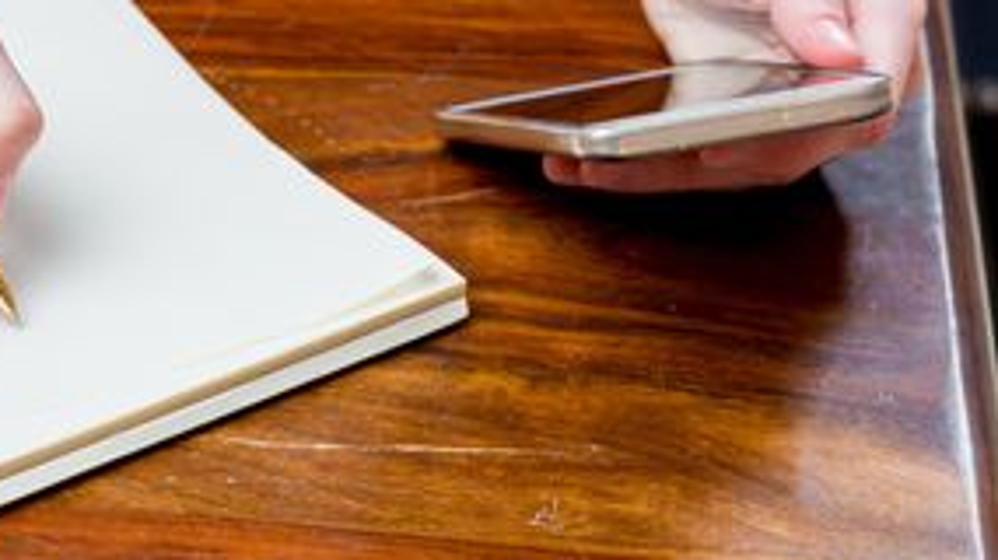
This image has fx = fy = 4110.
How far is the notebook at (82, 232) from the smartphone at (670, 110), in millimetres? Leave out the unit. 147
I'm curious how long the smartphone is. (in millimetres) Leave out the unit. 111
